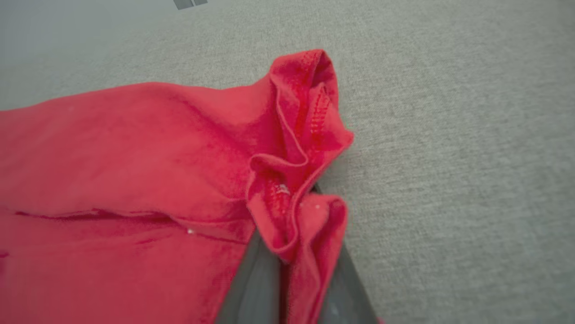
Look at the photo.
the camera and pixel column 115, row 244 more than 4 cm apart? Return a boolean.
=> true
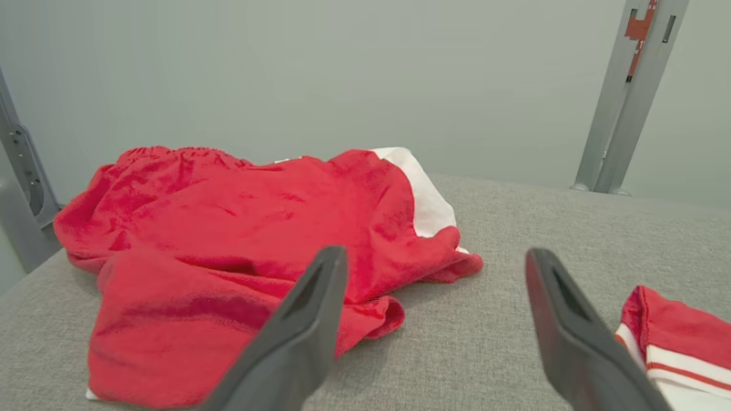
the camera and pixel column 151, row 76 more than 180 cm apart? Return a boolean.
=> false
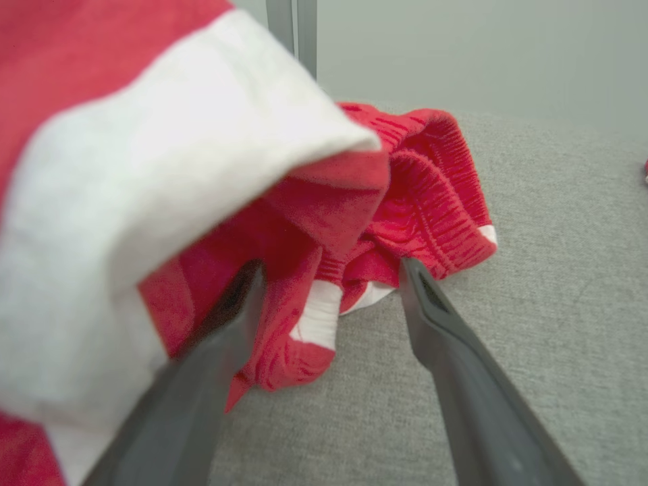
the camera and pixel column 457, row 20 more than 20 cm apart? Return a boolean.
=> true
